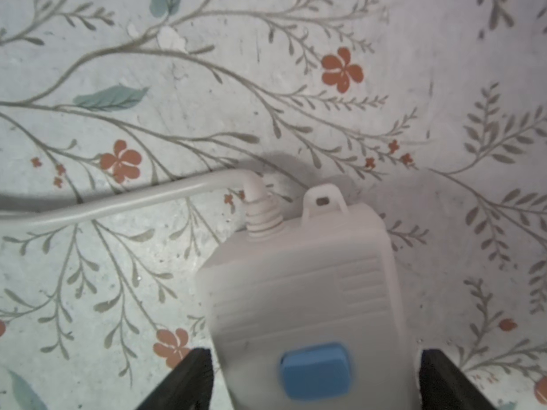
What move in the gripper's own frame would carry the fingertips to the power strip at (303, 297), in cm?
Answer: 0.4 cm left, 2.9 cm up, 0.1 cm back
